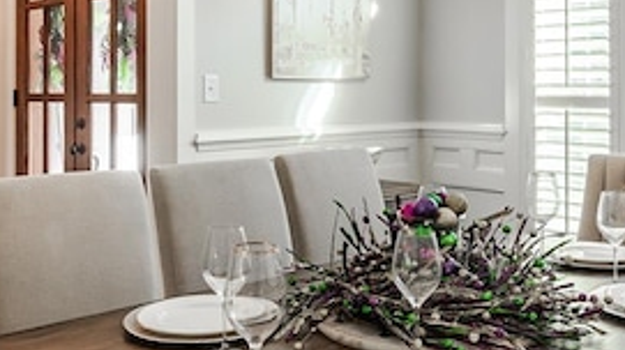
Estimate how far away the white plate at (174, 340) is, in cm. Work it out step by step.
Endpoints: (121, 322), (242, 347)
True span ≈ 23.2 cm
Span in pixels = √((242 − 121)² + (347 − 322)²) = 124 px
Focal length ≈ 770 px
Distance = focal length × true span ÷ span in pixels = 770 × 23.2 ÷ 124 = 144.1 cm
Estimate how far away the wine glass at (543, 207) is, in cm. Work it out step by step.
Endpoints: (539, 170), (543, 236)
True span ≈ 16.2 cm
Span in pixels = √((543 − 539)² + (236 − 170)²) = 66 px
Distance = focal length × true span ÷ span in pixels = 770 × 16.2 ÷ 66 = 189.0 cm
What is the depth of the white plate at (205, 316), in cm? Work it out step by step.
Endpoints: (136, 309), (277, 309)
True span ≈ 28.1 cm
Span in pixels = 277 − 136 = 141 px
Distance = focal length × true span ÷ span in pixels = 770 × 28.1 ÷ 141 = 153.5 cm
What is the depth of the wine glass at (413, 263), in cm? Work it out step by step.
Endpoints: (421, 226), (415, 312)
True span ≈ 14.1 cm
Span in pixels = √((421 − 415)² + (312 − 226)²) = 86 px
Distance = focal length × true span ÷ span in pixels = 770 × 14.1 ÷ 86 = 126.2 cm
